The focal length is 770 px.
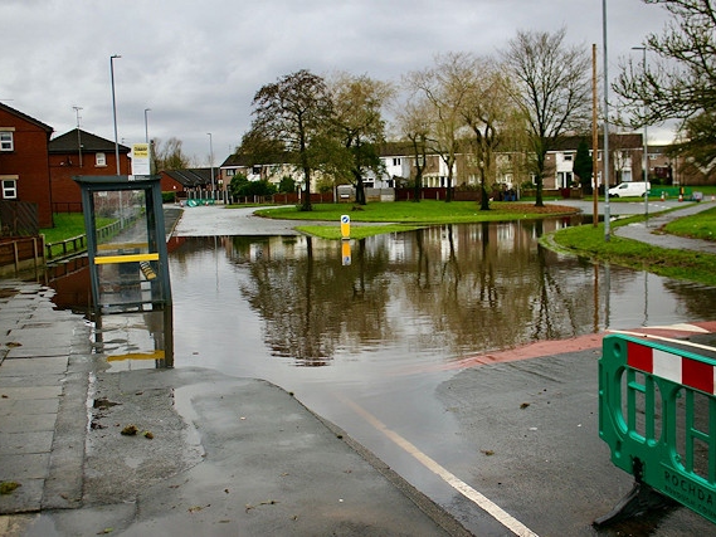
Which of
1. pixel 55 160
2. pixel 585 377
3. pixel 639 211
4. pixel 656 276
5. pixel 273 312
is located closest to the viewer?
pixel 585 377

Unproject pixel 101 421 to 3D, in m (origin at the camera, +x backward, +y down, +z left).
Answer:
(-7.20, 1.43, 2.39)

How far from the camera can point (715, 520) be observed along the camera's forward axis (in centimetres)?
418

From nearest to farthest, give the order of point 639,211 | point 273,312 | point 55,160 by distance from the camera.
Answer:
point 273,312 < point 639,211 < point 55,160

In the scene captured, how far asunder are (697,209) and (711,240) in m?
24.4

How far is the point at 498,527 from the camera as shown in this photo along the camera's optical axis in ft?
16.1

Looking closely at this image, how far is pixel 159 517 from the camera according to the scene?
501 centimetres

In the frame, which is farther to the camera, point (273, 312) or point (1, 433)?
point (273, 312)

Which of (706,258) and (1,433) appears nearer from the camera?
(1,433)

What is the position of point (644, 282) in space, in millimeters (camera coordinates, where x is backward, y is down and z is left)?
(-17494, 315, -6545)

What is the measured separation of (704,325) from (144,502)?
30.0 ft

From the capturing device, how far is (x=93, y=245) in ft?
46.7

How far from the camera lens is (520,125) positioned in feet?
190

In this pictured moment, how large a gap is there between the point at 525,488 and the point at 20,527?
339cm

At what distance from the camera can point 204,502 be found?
523 centimetres

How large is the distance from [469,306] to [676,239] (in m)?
15.2

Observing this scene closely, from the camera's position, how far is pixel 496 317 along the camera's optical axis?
13.1 m

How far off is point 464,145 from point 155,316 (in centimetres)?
4959

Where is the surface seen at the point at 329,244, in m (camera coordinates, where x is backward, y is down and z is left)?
(-32.76, -1.02, 1.23)

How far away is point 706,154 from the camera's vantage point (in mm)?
37601

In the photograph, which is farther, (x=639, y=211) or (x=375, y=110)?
(x=375, y=110)

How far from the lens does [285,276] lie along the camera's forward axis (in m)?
21.0

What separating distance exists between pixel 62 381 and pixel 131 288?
6276 millimetres
